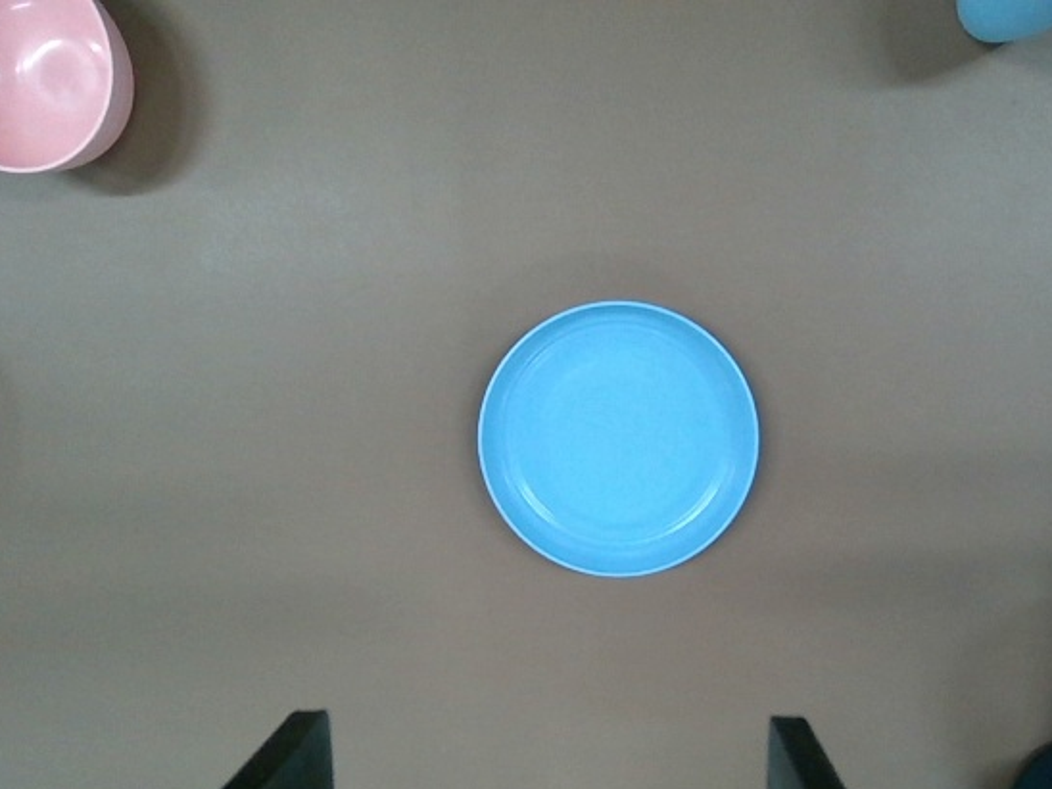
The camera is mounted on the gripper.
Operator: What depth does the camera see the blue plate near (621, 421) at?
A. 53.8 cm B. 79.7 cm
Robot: A.
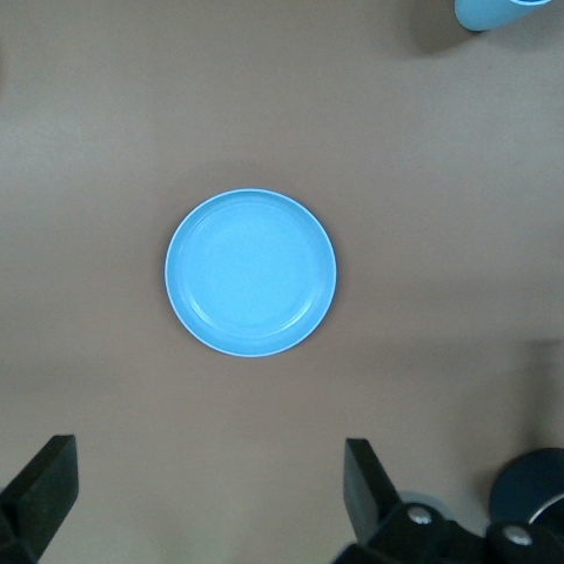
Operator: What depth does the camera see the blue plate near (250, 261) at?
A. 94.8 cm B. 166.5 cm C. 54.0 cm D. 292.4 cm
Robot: C.
